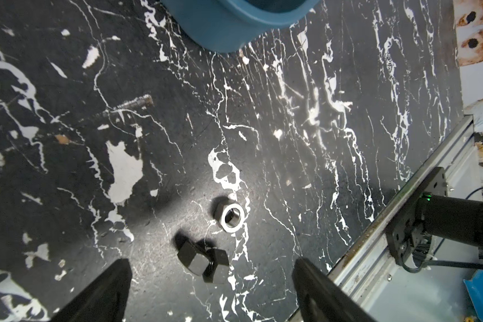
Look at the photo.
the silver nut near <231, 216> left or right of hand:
Right.
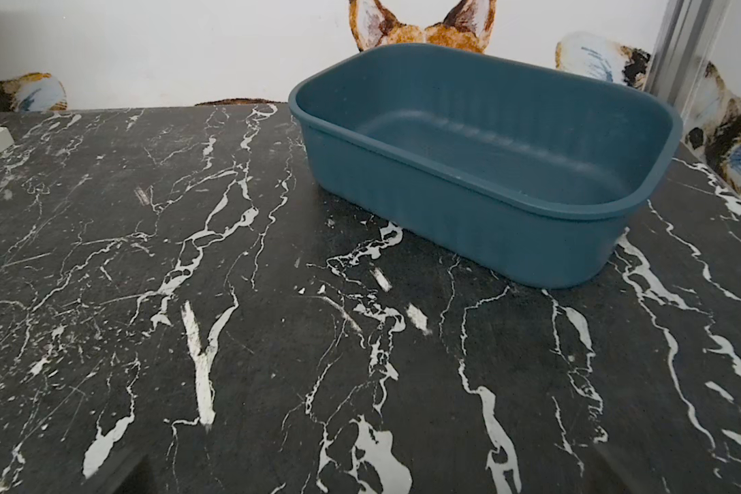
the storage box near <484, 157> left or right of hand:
Right.
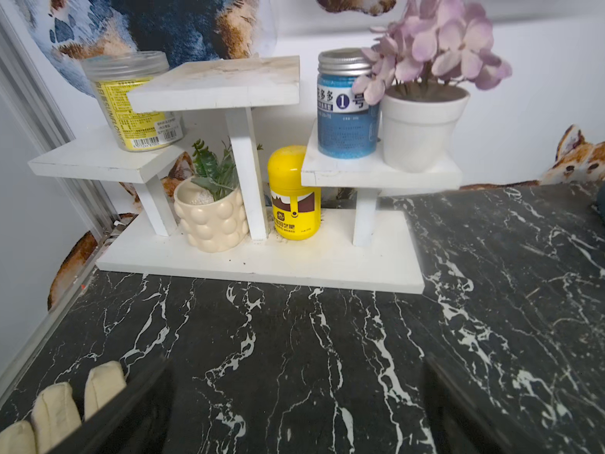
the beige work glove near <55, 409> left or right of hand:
Left.
